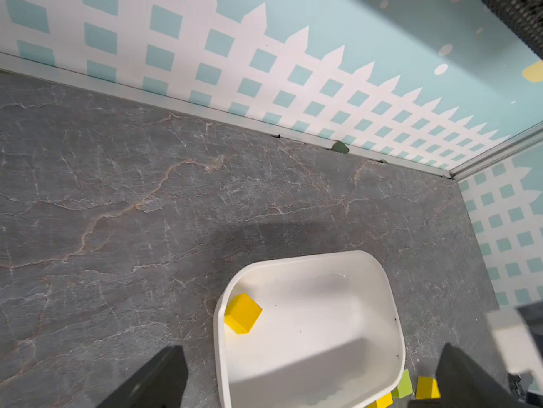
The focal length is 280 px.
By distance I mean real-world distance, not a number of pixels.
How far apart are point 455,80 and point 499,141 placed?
0.33 metres

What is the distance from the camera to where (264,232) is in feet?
1.30

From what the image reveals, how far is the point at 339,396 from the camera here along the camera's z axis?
0.34 metres

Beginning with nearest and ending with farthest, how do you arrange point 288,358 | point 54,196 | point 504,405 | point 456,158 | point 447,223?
point 504,405 < point 54,196 < point 288,358 < point 447,223 < point 456,158

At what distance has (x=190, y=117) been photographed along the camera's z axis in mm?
408

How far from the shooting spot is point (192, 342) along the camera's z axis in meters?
0.31

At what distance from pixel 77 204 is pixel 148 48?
19.0 centimetres

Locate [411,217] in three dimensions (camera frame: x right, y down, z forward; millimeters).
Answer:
(304, 28, 565)

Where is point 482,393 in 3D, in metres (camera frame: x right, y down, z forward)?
(0.055, 0.046, 0.065)

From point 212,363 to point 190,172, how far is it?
214mm

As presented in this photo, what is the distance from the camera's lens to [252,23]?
341 millimetres

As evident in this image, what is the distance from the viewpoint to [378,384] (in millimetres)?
341

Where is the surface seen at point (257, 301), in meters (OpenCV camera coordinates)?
(-0.015, 0.114, 0.355)

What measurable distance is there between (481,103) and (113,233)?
2.120 feet

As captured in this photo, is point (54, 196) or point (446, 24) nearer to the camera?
point (54, 196)

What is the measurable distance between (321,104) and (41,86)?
36.2 cm

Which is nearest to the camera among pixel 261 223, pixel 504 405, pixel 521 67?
pixel 504 405

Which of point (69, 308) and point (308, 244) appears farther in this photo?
point (308, 244)

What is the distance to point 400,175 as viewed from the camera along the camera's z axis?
0.60 metres

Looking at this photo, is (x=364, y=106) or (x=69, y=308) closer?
(x=69, y=308)

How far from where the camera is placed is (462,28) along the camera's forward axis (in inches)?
14.19

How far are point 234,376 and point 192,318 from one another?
0.248ft

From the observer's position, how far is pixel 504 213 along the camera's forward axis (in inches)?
25.48
